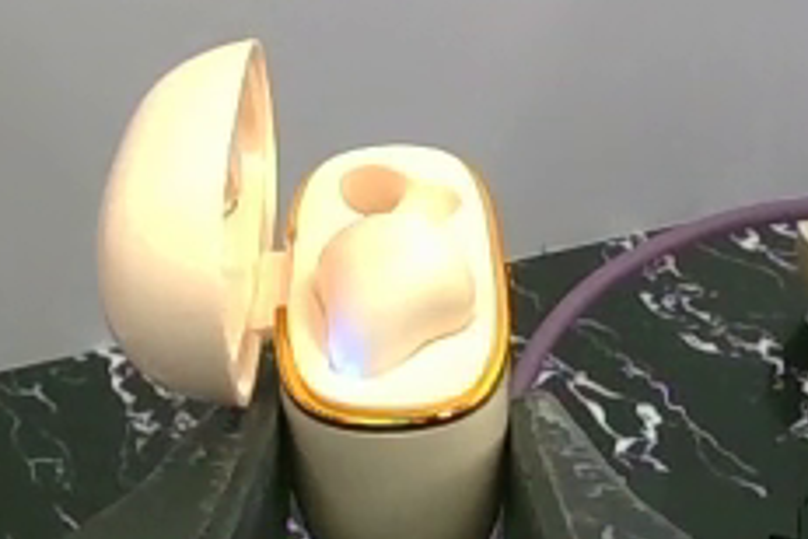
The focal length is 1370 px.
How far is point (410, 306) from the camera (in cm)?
12.9
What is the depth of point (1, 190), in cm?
71.5
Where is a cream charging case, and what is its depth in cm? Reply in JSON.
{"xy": [400, 446], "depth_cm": 12.4}
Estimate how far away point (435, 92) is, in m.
0.819
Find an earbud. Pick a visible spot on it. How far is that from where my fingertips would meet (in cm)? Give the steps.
Where the fingertips would meet: at (393, 418), depth ≈ 14.9 cm
Earbud: at (393, 281), depth ≈ 13.0 cm
Forward = object depth − fingertip depth = 13.0 − 14.9 = -1.9 cm
Right of the fingertips ≈ 0.0 cm
Down from the fingertips ≈ -1.5 cm
Straight-line distance = √(forward² + right² + down²) = √((-1.9)² + 0.0² + (-1.5)²) = 2.4 cm
